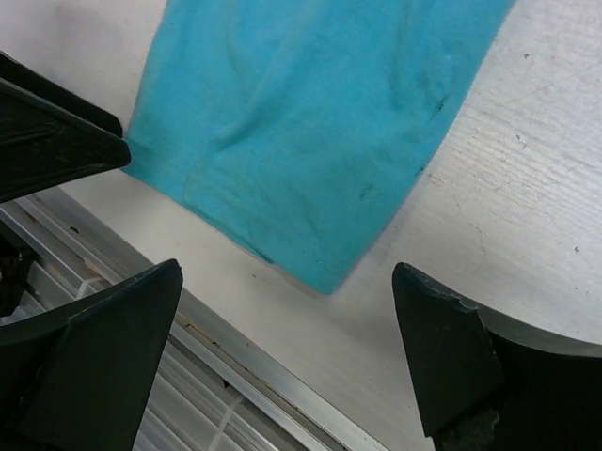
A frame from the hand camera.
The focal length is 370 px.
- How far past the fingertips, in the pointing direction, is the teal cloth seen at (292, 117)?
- 89 millimetres.
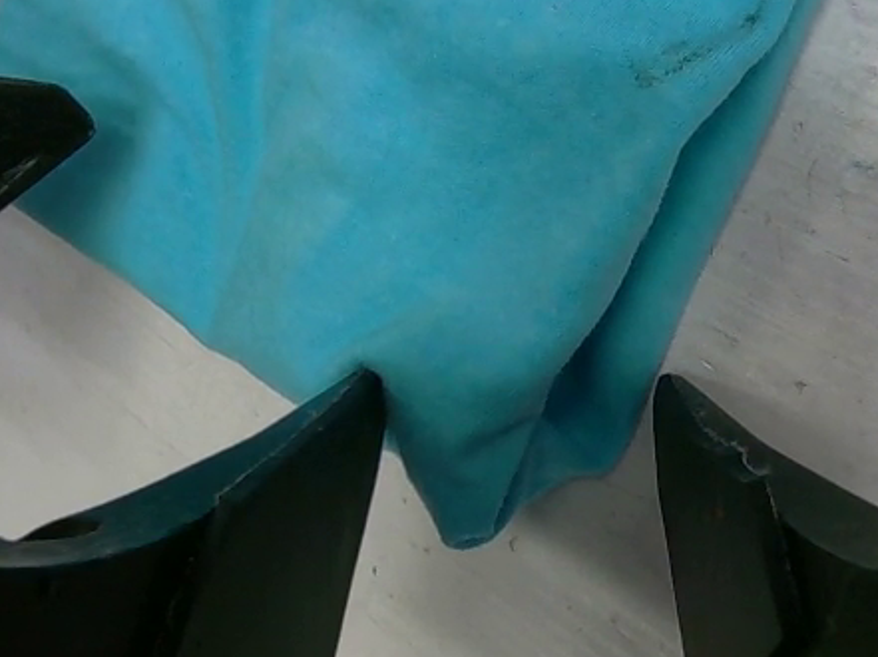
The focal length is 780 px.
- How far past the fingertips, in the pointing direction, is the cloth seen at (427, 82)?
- 35 millimetres.
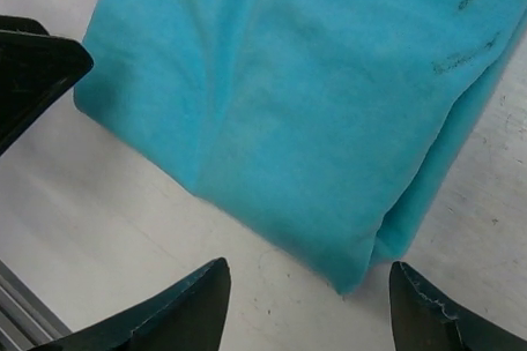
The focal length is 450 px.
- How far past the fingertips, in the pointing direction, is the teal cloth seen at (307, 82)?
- 68 millimetres.
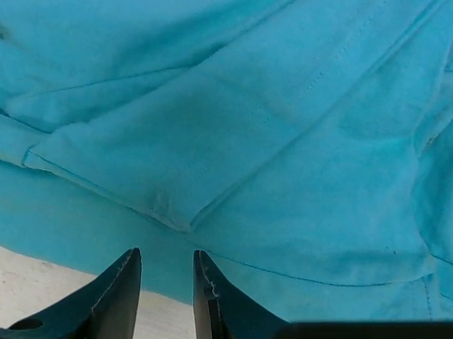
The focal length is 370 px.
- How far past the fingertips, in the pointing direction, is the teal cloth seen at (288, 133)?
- 50 millimetres.
